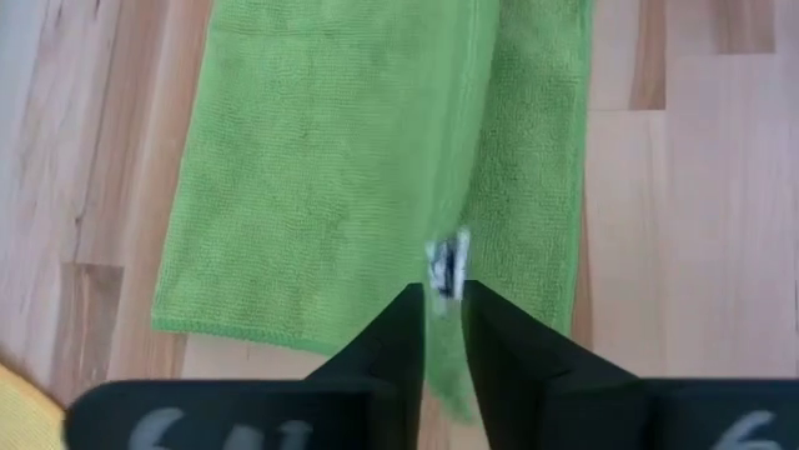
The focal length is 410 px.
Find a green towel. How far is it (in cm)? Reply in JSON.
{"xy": [387, 131], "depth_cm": 20.0}
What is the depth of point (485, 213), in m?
0.19
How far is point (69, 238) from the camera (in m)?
0.22
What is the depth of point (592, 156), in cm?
18.3
